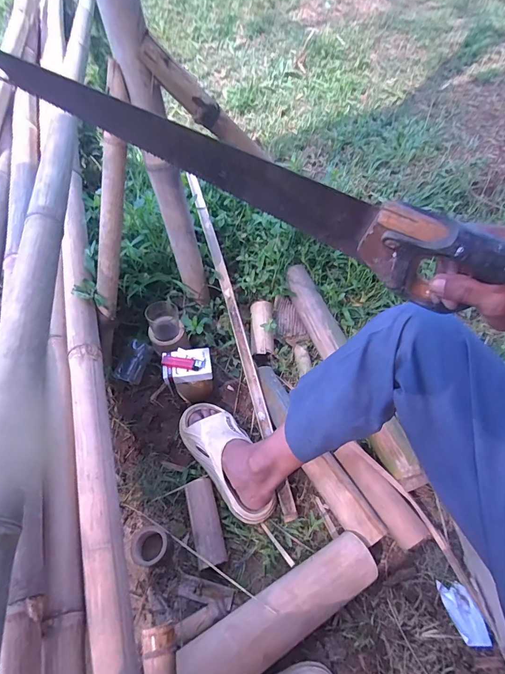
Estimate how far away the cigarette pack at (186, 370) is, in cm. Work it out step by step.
Opposite edges: (162, 367), (212, 366)
Real size ≈ 10.5 cm
Size in the image = √((212 − 162)² + (367 − 366)²) = 50 px
Focal length ≈ 350 px
Distance from the camera = focal length × real size ÷ size in the image = 350 × 10.5 ÷ 50 = 73.5 cm
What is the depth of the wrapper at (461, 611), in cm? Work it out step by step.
Opposite edges: (438, 580), (477, 648)
Real size ≈ 13.7 cm
Size in the image = √((477 − 438)² + (648 − 580)²) = 78 px
Distance from the camera = focal length × real size ÷ size in the image = 350 × 13.7 ÷ 78 = 61.5 cm
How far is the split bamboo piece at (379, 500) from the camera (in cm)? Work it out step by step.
Opposite edges: (344, 445), (418, 545)
Real size ≈ 23.9 cm
Size in the image = √((418 − 344)² + (545 − 445)²) = 124 px
Distance from the camera = focal length × real size ÷ size in the image = 350 × 23.9 ÷ 124 = 67.5 cm
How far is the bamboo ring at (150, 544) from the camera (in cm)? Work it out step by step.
Opposite edges: (148, 525), (148, 568)
Real size ≈ 7.7 cm
Size in the image = 568 − 525 = 43 px
Distance from the camera = focal length × real size ÷ size in the image = 350 × 7.7 ÷ 43 = 62.7 cm
